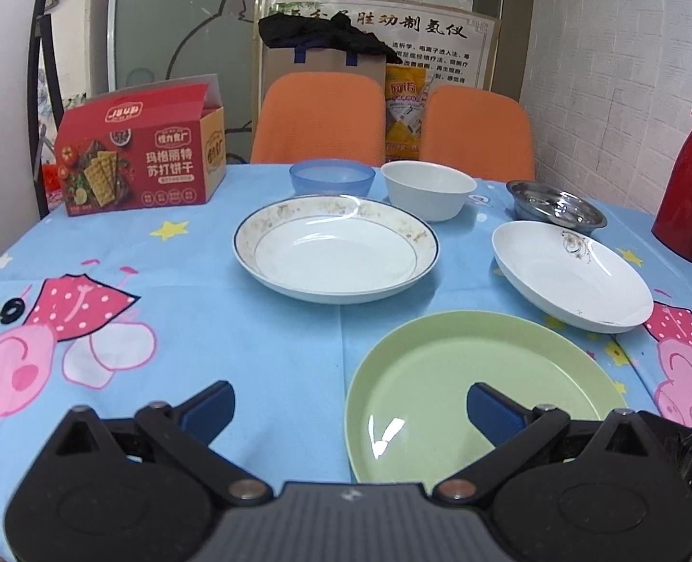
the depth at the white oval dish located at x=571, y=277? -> The depth at the white oval dish located at x=571, y=277 is 317 millimeters.
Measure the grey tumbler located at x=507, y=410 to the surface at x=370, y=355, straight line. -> I'd need a view that shows the grey tumbler, and this one doesn't.
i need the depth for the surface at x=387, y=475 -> The surface at x=387, y=475 lies at roughly 154 millimeters from the camera.
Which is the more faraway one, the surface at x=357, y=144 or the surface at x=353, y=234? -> From the camera's viewpoint, the farther of the surface at x=357, y=144 and the surface at x=353, y=234 is the surface at x=357, y=144.
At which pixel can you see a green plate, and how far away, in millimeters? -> x=447, y=371, 213 millimeters
